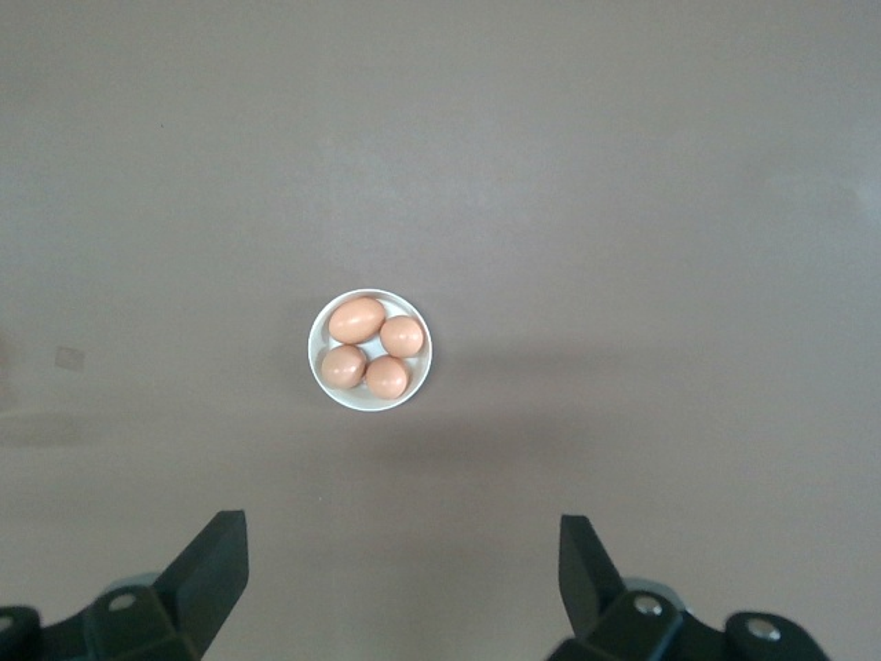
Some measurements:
Given the brown egg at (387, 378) and the bowl at (355, 398), the object that is smaller in reality is the brown egg.
The translation of the brown egg at (387, 378) that puts it where the bowl at (355, 398) is, in camera coordinates, is 3 cm to the left, 2 cm down and 1 cm forward.
